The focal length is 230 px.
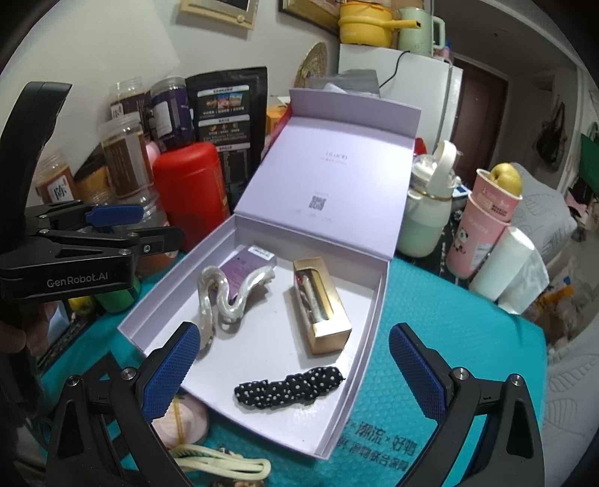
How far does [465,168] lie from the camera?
2687 millimetres

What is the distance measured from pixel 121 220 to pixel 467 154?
3.965m

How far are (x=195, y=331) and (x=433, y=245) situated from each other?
365 millimetres

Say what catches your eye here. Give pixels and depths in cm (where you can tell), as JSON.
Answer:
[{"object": "gold windowed carton", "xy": [322, 307], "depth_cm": 22.2}, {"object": "open lilac box", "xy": [157, 300], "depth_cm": 22.1}, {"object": "red canister", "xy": [191, 191], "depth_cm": 27.6}, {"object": "black polka-dot hair tie", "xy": [290, 386]}, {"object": "round pink compact", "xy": [187, 420], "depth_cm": 14.0}, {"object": "small purple carton", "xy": [243, 266], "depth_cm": 29.8}]

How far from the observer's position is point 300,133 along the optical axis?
13.64 inches

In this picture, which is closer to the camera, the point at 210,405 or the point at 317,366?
the point at 210,405

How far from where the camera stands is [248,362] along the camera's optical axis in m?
0.219

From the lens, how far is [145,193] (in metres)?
0.244

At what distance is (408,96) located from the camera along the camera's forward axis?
0.655 meters

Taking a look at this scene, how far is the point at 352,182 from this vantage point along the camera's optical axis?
29.7cm

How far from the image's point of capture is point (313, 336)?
8.14 inches

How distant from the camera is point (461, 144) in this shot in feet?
8.258

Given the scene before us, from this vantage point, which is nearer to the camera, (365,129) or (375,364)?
(375,364)

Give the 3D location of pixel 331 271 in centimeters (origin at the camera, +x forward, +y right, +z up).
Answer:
(30.4, 4.9, -2.0)

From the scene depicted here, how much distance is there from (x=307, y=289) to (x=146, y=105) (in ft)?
1.193

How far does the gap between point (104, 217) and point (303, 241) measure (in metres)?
0.230

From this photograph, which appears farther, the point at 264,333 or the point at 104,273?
the point at 264,333

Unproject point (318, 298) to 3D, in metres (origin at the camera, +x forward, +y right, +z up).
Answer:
(0.231, 0.023, -0.044)
